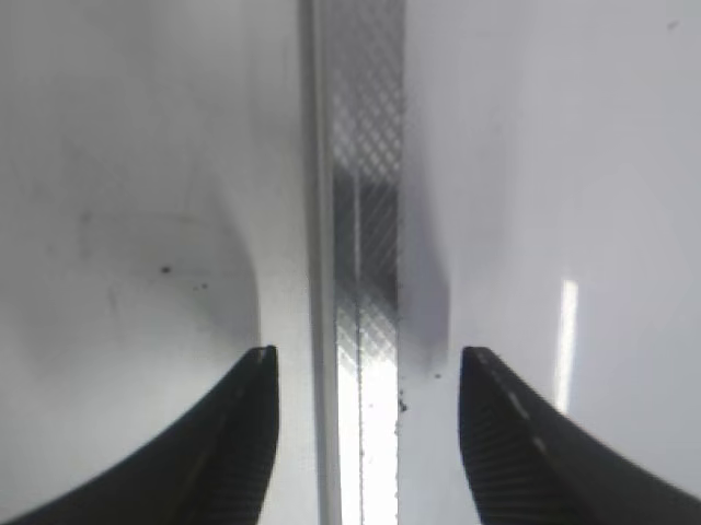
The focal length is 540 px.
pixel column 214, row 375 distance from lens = 14 cm
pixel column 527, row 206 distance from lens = 14 cm
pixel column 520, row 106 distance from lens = 14 cm
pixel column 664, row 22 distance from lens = 14 cm
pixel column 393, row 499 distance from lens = 16 cm
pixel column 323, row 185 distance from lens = 13 cm
